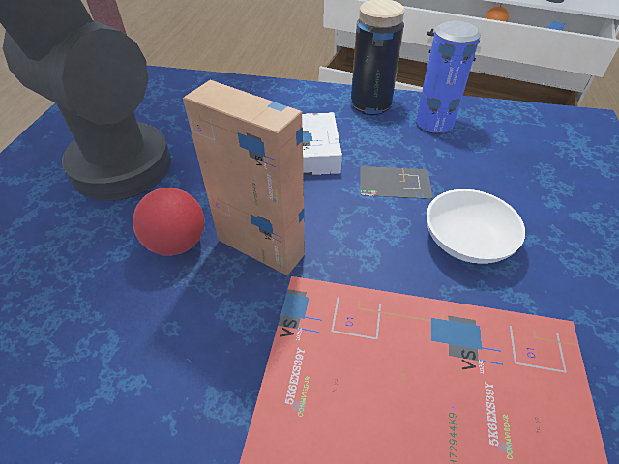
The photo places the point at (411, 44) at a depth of 1472 mm.
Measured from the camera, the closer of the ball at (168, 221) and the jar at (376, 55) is the ball.
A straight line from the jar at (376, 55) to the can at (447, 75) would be 94 mm long.
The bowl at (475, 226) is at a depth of 466 mm.
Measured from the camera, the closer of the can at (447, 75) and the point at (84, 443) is the point at (84, 443).
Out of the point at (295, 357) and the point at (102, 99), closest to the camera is the point at (295, 357).
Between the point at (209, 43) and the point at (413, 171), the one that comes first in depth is the point at (413, 171).
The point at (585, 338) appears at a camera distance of 380 mm.
